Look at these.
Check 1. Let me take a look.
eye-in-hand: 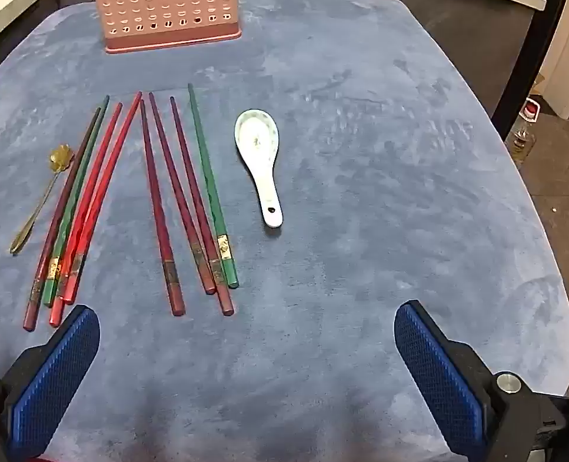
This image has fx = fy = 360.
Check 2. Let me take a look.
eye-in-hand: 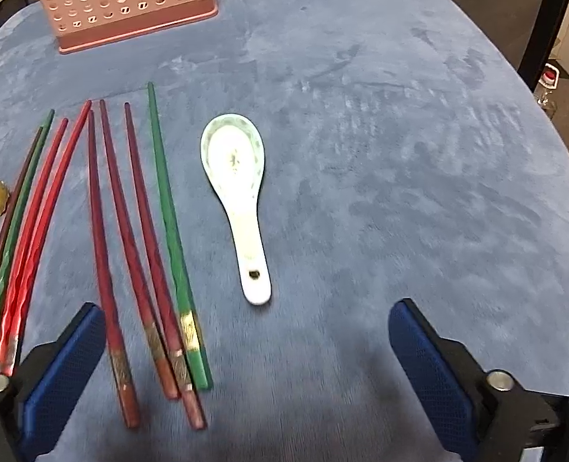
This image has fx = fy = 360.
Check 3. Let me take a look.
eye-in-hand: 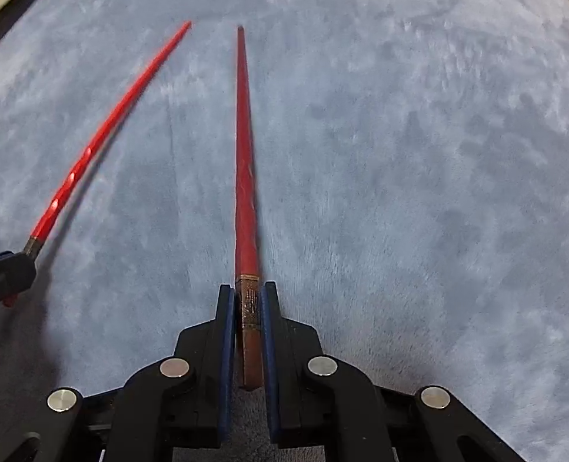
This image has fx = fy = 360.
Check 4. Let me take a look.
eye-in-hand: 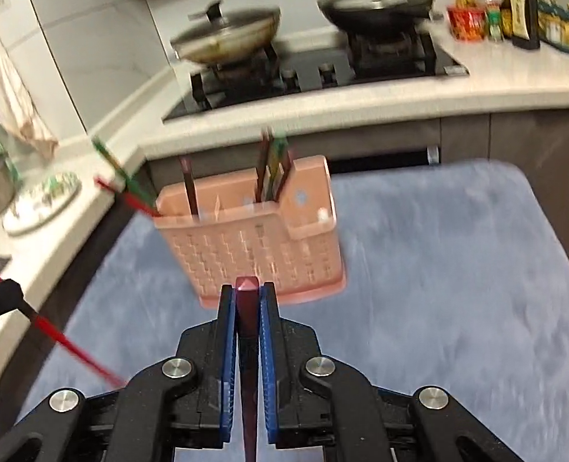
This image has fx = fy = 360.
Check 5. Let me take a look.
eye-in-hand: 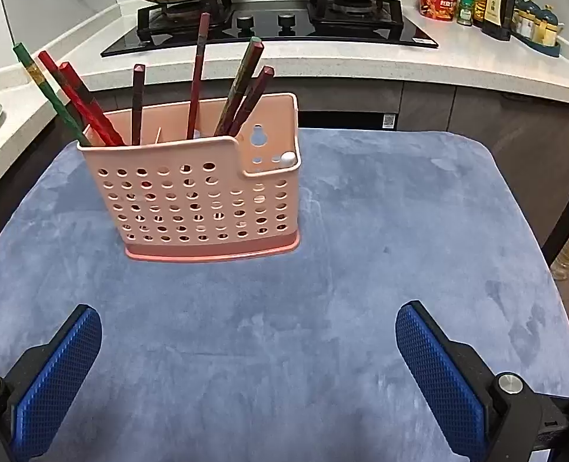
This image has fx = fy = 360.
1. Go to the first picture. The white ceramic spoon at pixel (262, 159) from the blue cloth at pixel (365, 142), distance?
10 cm
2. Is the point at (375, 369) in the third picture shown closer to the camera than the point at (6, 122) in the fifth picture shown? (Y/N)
Y
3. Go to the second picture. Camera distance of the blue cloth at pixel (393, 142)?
24 cm
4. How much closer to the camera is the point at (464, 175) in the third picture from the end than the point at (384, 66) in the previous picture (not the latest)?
65 cm
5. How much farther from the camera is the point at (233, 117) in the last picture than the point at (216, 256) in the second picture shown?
6 cm
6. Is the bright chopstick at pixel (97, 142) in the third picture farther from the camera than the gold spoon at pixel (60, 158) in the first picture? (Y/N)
N
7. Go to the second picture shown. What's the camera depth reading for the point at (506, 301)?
18 cm
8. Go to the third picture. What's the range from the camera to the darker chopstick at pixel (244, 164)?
17 cm
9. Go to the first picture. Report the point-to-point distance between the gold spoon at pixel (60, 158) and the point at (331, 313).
27 cm
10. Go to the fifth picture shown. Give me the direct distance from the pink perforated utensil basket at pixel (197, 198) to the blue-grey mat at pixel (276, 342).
14 cm
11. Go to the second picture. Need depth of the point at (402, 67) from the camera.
28 cm
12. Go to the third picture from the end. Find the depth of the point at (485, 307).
14 cm
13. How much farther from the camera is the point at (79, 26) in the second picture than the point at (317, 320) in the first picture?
6 cm
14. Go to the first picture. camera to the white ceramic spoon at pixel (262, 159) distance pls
30 cm
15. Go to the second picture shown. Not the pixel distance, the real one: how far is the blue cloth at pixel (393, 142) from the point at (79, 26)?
33 cm
